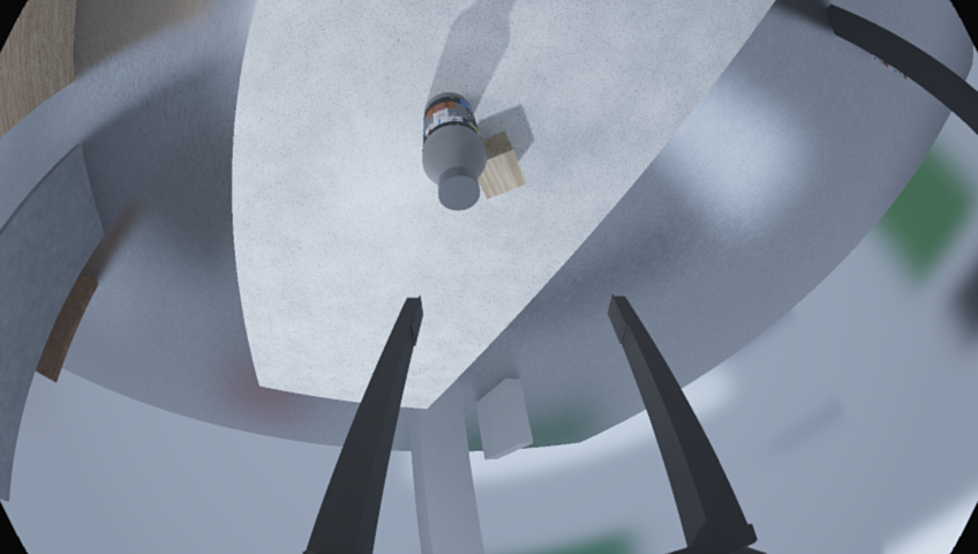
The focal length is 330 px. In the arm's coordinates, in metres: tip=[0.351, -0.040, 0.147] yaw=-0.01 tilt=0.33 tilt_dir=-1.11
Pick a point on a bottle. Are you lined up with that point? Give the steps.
Bottle: at (452, 150)
Where the gripper would land: (476, 145)
Gap right in the picture ≈ -0.018 m
Gap up in the picture ≈ 0.003 m
Picture right, in the arm's axes = (cos(yaw), sin(yaw)) = (cos(-0.01), sin(-0.01)) = (1.000, -0.010)
Picture up, in the arm's axes = (-sin(yaw), cos(yaw)) = (0.010, 1.000)
Move = gap right × picture right + gap up × picture up = -0.018 × (1.000, -0.010) + 0.003 × (0.010, 1.000) = (-0.018, 0.003) m
New position = tip + move = (0.351, -0.040) + (-0.018, 0.003) = (0.333, -0.037) m
Length of the move = √((-0.018)² + 0.003²) = 0.018 m
Lined up (within 0.02 m)? 0.018 < 0.02, so yes
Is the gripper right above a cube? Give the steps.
Cube: at (499, 166)
Where the gripper would land: (476, 145)
Gap right in the picture ≈ 0.032 m
Gap up in the picture ≈ -0.061 m
Picture right, in the arm's axes = (cos(yaw), sin(yaw)) = (cos(-0.01), sin(-0.01)) = (1.000, -0.010)
Picture up, in the arm's axes = (-sin(yaw), cos(yaw)) = (0.010, 1.000)
Move = gap right × picture right + gap up × picture up = 0.032 × (1.000, -0.010) + (-0.061) × (0.010, 1.000) = (0.031, -0.061) m
New position = tip + move = (0.351, -0.040) + (0.031, -0.061) = (0.382, -0.101) m
Length of the move = √(0.031² + (-0.061)²) = 0.068 m
Lined up (within 0.02 m)? 0.068 ≥ 0.02, so no
